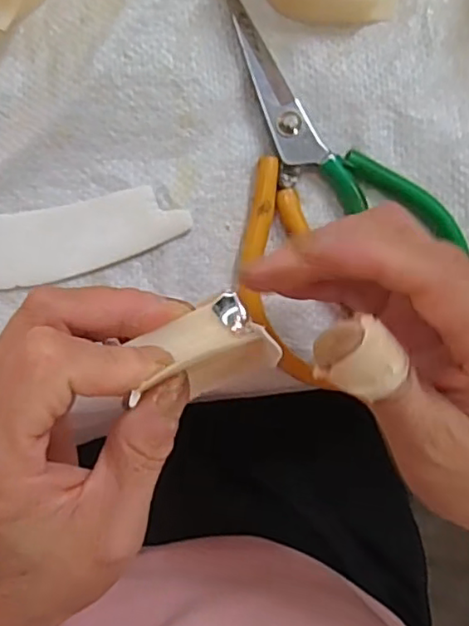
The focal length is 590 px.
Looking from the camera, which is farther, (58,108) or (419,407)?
(58,108)

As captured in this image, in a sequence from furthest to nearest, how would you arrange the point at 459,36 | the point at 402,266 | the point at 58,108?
the point at 459,36 → the point at 58,108 → the point at 402,266

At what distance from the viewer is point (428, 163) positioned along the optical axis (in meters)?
0.285

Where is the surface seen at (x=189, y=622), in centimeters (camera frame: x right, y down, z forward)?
(-2.0, 13.1, 25.5)

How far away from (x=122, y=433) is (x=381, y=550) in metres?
0.286

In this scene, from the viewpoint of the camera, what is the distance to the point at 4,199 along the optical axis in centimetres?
26.4

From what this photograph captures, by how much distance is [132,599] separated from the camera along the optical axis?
0.257 m

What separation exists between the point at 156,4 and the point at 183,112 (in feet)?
0.168

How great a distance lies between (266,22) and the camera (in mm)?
277

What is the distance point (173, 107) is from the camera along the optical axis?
0.273m

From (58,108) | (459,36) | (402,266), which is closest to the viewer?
(402,266)

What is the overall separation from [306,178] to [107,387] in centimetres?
16.2

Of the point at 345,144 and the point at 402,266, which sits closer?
the point at 402,266

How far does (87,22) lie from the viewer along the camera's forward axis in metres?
0.268

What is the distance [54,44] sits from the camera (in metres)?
0.267

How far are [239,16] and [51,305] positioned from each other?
0.585 feet

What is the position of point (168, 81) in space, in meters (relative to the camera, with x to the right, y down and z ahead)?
(-0.031, -0.108, 0.271)

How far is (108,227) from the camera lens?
26.6 cm

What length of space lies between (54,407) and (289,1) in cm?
21.5

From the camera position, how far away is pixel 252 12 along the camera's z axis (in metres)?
0.277

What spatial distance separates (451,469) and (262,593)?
134 millimetres

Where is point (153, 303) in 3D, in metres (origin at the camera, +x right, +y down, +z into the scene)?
(-0.026, -0.003, 0.183)
